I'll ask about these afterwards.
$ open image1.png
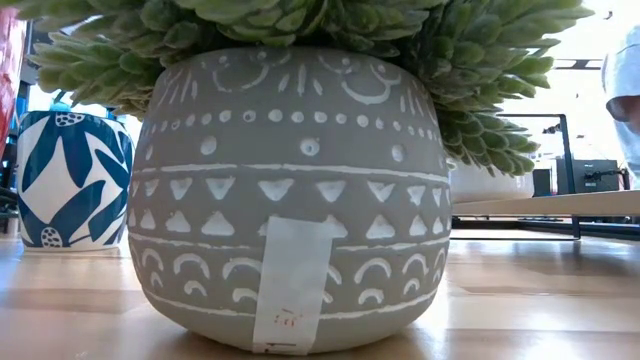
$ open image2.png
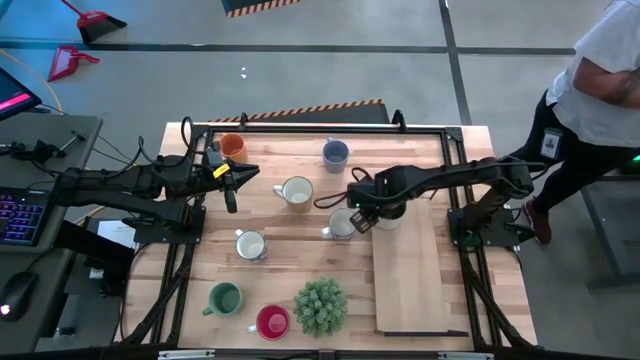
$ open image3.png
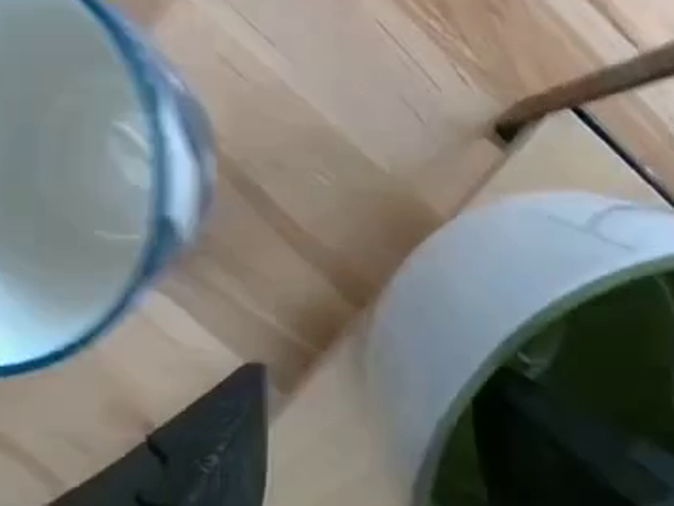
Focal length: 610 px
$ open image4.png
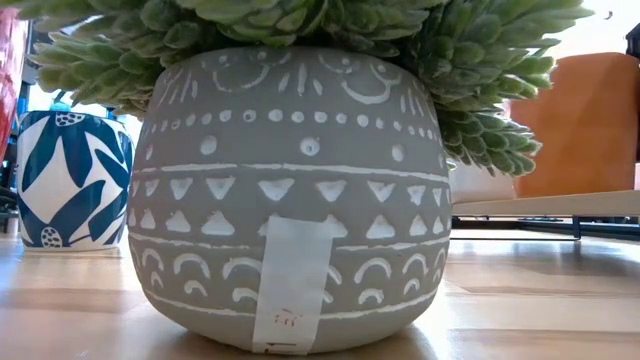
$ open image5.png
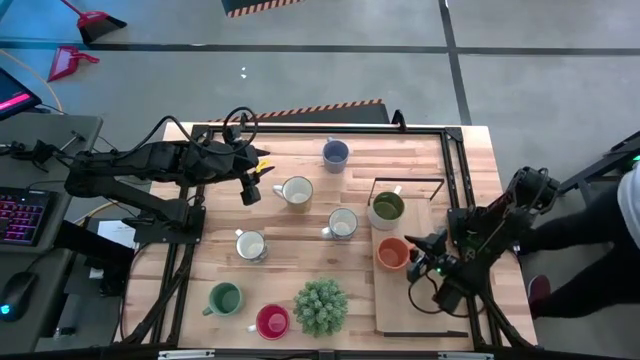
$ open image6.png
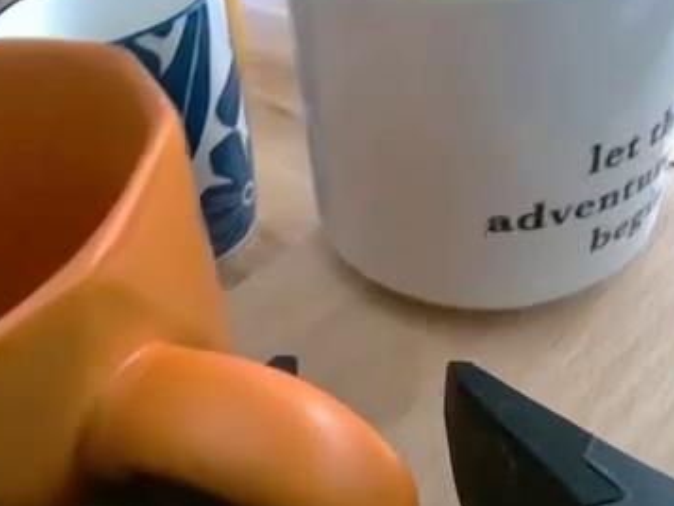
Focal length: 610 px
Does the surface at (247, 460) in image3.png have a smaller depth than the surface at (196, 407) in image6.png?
no
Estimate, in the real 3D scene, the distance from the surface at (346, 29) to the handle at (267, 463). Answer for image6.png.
about 97 millimetres
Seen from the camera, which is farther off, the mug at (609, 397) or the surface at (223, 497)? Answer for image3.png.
the mug at (609, 397)
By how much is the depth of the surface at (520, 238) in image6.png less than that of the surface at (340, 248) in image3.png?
83 millimetres
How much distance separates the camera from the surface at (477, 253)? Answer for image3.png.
about 135 millimetres
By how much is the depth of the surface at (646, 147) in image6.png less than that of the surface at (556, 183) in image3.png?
37 millimetres
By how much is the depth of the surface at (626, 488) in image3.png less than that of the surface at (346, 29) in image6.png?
64 millimetres
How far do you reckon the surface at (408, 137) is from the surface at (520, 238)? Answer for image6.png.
about 37 millimetres
